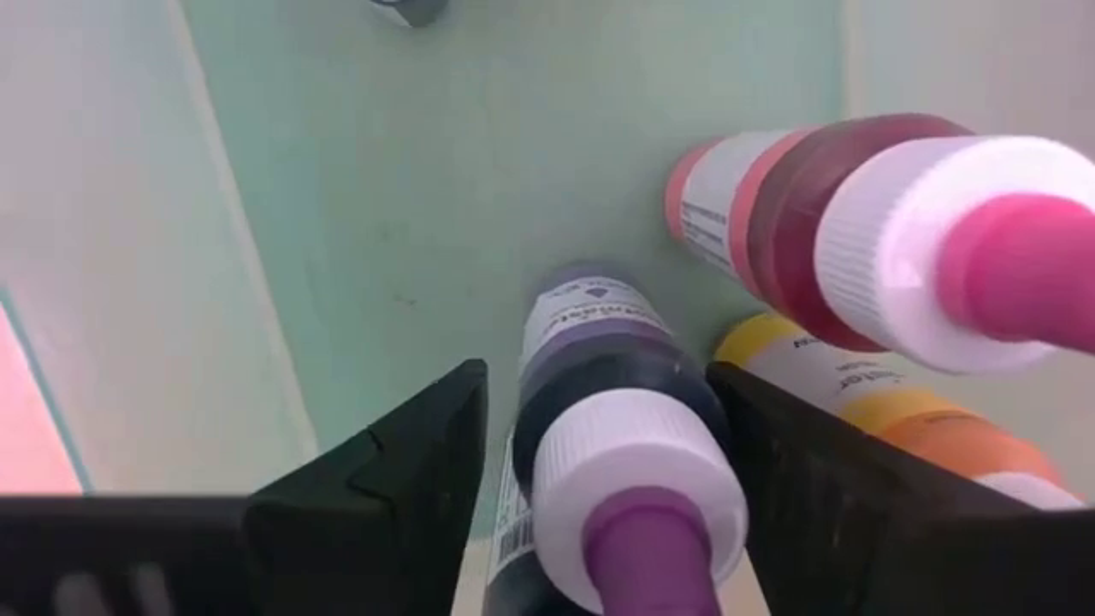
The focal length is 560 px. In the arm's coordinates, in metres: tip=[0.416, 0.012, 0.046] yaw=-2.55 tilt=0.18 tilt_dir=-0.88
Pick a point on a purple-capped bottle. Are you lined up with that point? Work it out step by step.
Purple-capped bottle: pixel (620, 462)
Going straight down, the gripper lands at: (600, 403)
Error right in the image ≈ -0.001 m
Error up in the image ≈ 0.008 m (measured parallel to the ground, though from here the point appears below the landing spot)
Image right, in the arm's axes = (cos(yaw), sin(yaw)) = (cos(-2.55), sin(-2.55)) = (-0.830, -0.558)
Image up, in the arm's axes = (-sin(yaw), cos(yaw)) = (0.558, -0.830)
Move = error right * image right + error up * image up = -0.001 * (-0.830, -0.558) + 0.008 * (0.558, -0.830) = (0.005, -0.006) m
Target = tip + move = (0.416, 0.012) + (0.005, -0.006) = (0.421, 0.006) m
Length of the move = sqrt(0.005^2 + (-0.006)^2) = 0.008 m
Lined up (within 0.02 m)? 0.008 < 0.02, so yes
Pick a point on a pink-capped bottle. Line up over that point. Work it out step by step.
Pink-capped bottle: pixel (924, 213)
Going straight down, the gripper lands at: (600, 403)
Error right in the image ≈ 0.030 m
Error up in the image ≈ 0.038 m
Image right, in the arm's axes = (cos(yaw), sin(yaw)) = (cos(-2.55), sin(-2.55)) = (-0.830, -0.558)
Image up, in the arm's axes = (-sin(yaw), cos(yaw)) = (0.558, -0.830)
Move = error right * image right + error up * image up = 0.030 * (-0.830, -0.558) + 0.038 * (0.558, -0.830) = (-0.004, -0.048) m
Target = tip + move = (0.416, 0.012) + (-0.004, -0.048) = (0.412, -0.036) m
Length of the move = sqrt((-0.004)^2 + (-0.048)^2) = 0.048 m
Lined up before moving (within 0.02 m)? 0.048 >= 0.02, so no
